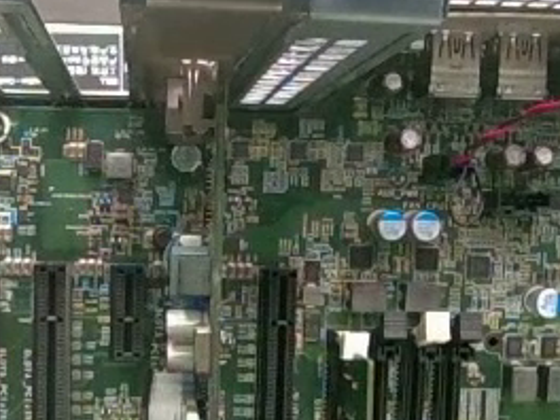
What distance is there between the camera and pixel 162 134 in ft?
0.750

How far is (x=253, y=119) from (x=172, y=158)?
25 millimetres

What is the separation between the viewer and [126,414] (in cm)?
22.7

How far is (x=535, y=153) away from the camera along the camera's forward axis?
23.4 centimetres

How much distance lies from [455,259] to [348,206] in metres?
0.034

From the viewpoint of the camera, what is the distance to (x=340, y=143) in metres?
0.237

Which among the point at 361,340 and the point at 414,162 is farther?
the point at 414,162

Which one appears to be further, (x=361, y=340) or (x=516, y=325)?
(x=516, y=325)

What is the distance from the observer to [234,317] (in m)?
0.229

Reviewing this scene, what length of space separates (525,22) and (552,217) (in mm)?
61

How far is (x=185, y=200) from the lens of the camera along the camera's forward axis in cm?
23.0

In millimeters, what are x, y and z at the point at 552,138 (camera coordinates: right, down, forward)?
(75, -19, 244)

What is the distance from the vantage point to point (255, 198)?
23.3cm

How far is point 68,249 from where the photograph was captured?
22.4 cm

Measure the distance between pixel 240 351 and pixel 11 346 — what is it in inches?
2.48

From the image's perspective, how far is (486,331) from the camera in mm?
242

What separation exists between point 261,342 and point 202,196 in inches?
1.72

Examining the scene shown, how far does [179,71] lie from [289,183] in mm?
60

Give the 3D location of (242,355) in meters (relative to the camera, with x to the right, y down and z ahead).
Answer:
(-0.010, 0.040, 0.229)

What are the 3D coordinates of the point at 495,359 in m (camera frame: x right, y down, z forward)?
(0.060, 0.043, 0.243)
